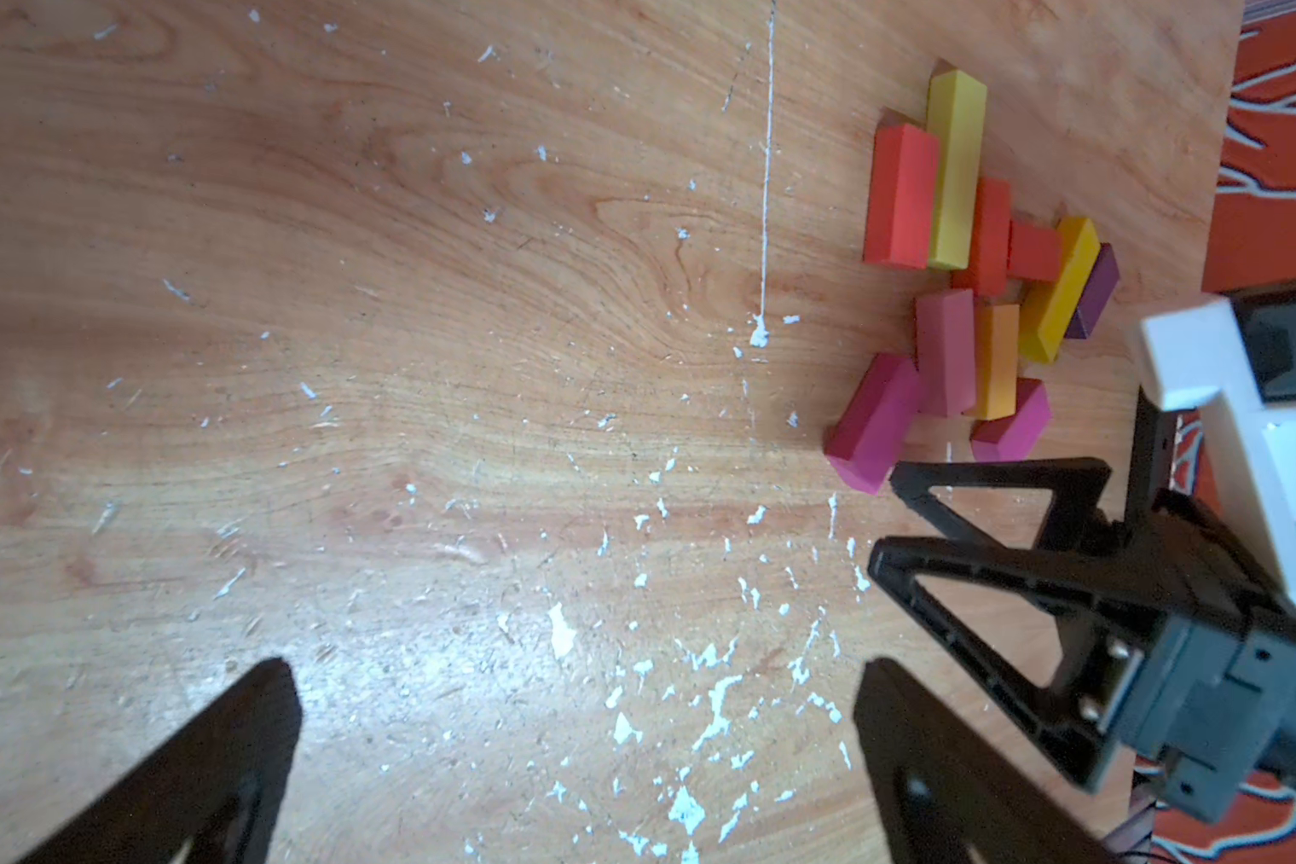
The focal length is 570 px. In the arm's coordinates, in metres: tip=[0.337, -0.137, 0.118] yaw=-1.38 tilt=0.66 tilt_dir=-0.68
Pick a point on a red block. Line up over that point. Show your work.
Red block: at (908, 149)
Going straight down, the gripper lands at: (414, 516)
Offset right in the image ≈ 0.227 m
Offset up in the image ≈ 0.130 m
Image right, in the arm's axes = (cos(yaw), sin(yaw)) = (cos(-1.38), sin(-1.38)) = (0.190, -0.982)
Image up, in the arm's axes = (-sin(yaw), cos(yaw)) = (0.982, 0.190)
Move = offset right × image right + offset up × image up = 0.227 × (0.190, -0.982) + 0.130 × (0.982, 0.190) = (0.171, -0.198) m
Target = tip + move = (0.337, -0.137) + (0.171, -0.198) = (0.508, -0.335) m
Distance to move = √(0.171² + (-0.198)²) = 0.262 m
Lined up before moving (within 0.02 m)? 0.262 ≥ 0.02, so no
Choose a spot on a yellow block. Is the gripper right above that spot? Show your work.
Yellow block: at (1050, 298)
Going straight down, the gripper lands at: (414, 516)
Offset right in the image ≈ 0.377 m
Offset up in the image ≈ 0.068 m
Image right, in the arm's axes = (cos(yaw), sin(yaw)) = (cos(-1.38), sin(-1.38)) = (0.190, -0.982)
Image up, in the arm's axes = (-sin(yaw), cos(yaw)) = (0.982, 0.190)
Move = offset right × image right + offset up × image up = 0.377 × (0.190, -0.982) + 0.068 × (0.982, 0.190) = (0.138, -0.357) m
Target = tip + move = (0.337, -0.137) + (0.138, -0.357) = (0.475, -0.494) m
Distance to move = √(0.138² + (-0.357)²) = 0.383 m
Lined up (within 0.02 m)? 0.383 ≥ 0.02, so no
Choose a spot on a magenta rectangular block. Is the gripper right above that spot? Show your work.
Magenta rectangular block: at (863, 444)
Going straight down, the gripper lands at: (414, 516)
Offset right in the image ≈ 0.205 m
Offset up in the image ≈ 0.002 m
Image right, in the arm's axes = (cos(yaw), sin(yaw)) = (cos(-1.38), sin(-1.38)) = (0.190, -0.982)
Image up, in the arm's axes = (-sin(yaw), cos(yaw)) = (0.982, 0.190)
Move = offset right × image right + offset up × image up = 0.205 × (0.190, -0.982) + 0.002 × (0.982, 0.190) = (0.041, -0.201) m
Target = tip + move = (0.337, -0.137) + (0.041, -0.201) = (0.378, -0.338) m
Distance to move = √(0.041² + (-0.201)²) = 0.205 m
Lined up (within 0.02 m)? 0.205 ≥ 0.02, so no
